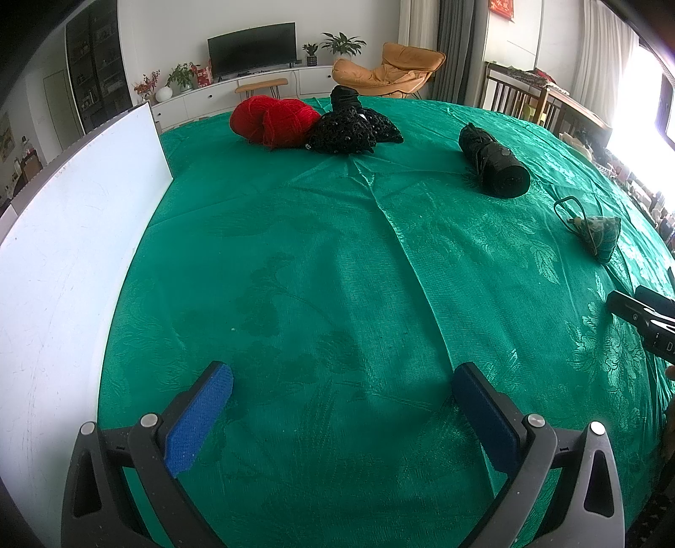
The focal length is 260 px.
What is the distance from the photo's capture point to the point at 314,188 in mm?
192

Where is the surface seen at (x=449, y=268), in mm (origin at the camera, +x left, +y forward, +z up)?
(-64, 142, 12)

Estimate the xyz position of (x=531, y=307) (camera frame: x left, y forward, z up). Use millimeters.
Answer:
(-115, 126, -10)

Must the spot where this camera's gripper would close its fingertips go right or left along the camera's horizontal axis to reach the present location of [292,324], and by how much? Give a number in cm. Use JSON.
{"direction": "left", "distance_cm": 2.3}

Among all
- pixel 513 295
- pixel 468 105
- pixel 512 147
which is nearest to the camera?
pixel 513 295

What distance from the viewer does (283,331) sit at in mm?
120

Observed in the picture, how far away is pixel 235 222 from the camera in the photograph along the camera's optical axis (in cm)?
17.0

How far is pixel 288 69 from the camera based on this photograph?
1.761m

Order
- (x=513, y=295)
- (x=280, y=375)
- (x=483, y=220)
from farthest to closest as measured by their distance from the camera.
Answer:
(x=483, y=220) → (x=513, y=295) → (x=280, y=375)

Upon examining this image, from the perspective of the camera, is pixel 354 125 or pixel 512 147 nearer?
pixel 354 125

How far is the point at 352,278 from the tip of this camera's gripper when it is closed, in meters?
0.042

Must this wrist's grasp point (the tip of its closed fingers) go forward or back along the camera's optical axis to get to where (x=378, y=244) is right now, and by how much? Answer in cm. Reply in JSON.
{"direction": "forward", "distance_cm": 2.3}

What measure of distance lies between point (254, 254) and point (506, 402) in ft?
0.486

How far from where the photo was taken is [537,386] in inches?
3.84

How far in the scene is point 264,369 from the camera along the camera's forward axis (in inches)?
4.28

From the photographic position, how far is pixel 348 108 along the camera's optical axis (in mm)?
230

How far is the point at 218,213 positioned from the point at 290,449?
0.168 meters

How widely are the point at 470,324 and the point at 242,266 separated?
0.426 feet

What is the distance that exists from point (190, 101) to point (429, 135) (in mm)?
2714

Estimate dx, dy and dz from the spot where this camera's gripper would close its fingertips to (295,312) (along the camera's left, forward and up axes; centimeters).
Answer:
(2.2, -0.4, 2.4)

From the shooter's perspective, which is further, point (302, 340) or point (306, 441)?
point (302, 340)

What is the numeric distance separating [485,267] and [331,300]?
0.097 meters

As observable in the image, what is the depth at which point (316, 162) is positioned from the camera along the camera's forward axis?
222mm

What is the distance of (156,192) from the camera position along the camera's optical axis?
0.188 meters

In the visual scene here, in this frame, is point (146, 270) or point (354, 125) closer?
point (146, 270)

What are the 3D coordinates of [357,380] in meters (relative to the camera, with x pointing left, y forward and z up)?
(-0.007, 0.106, -0.038)

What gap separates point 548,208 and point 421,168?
0.470 feet
